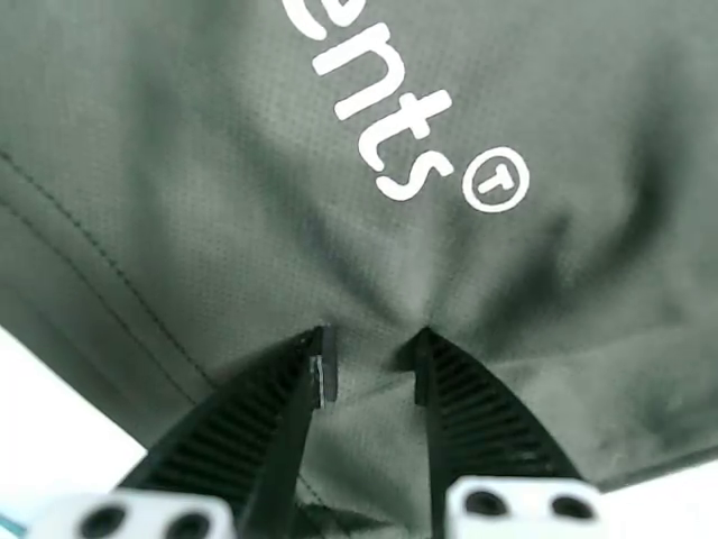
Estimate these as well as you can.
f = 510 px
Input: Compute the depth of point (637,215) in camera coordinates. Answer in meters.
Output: 0.115 m.
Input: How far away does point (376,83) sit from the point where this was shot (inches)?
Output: 3.7 in.
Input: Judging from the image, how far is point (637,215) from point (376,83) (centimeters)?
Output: 6.8 cm.
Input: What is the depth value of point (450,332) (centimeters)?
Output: 12.7 cm.
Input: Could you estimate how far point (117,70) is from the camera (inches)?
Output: 3.6 in.
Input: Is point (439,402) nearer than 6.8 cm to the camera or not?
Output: No.
